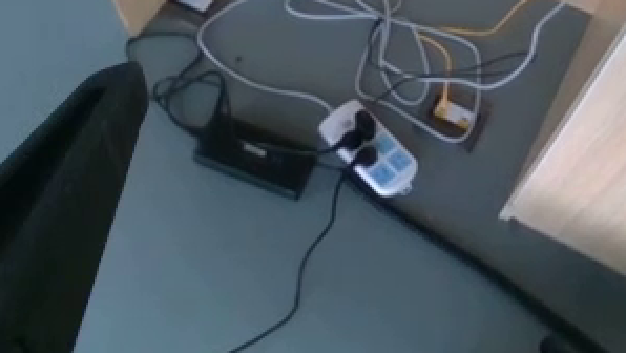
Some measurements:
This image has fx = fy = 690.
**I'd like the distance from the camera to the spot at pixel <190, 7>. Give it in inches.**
47.6

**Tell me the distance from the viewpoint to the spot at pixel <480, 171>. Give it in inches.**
43.5

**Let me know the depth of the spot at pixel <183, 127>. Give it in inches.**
44.5

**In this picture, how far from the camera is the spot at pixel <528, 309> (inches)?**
40.4

